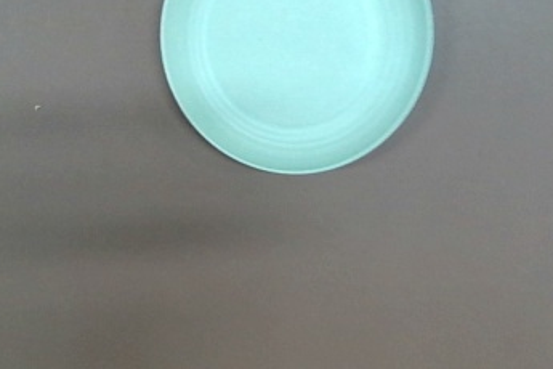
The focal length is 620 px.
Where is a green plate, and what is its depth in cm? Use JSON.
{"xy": [298, 37], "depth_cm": 53.3}
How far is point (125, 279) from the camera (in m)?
0.604
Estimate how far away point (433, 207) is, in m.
0.575
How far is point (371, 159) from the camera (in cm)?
56.4
